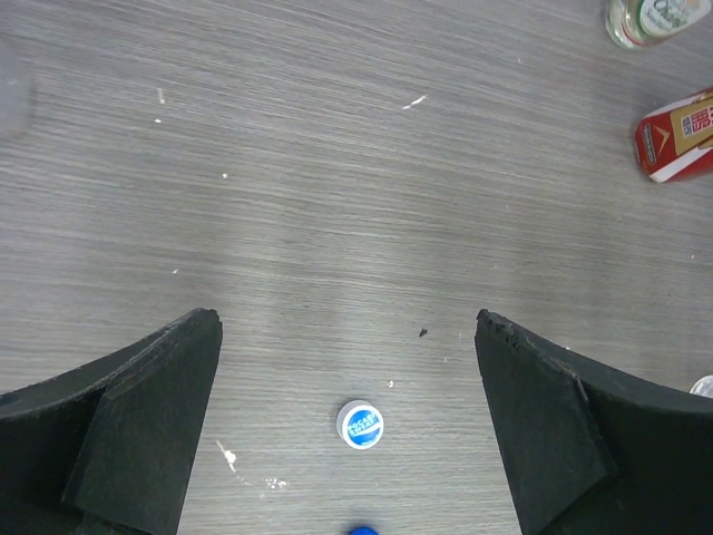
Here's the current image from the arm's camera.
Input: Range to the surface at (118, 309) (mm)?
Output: 273 mm.
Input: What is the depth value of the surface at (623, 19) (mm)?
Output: 388 mm.
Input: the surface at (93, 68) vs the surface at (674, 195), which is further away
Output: The surface at (674, 195).
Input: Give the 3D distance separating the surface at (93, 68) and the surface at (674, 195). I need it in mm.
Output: 498 mm.
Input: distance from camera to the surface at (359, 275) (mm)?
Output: 320 mm.
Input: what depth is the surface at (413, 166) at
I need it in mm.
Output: 340 mm.
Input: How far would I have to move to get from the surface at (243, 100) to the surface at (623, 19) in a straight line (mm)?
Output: 346 mm.
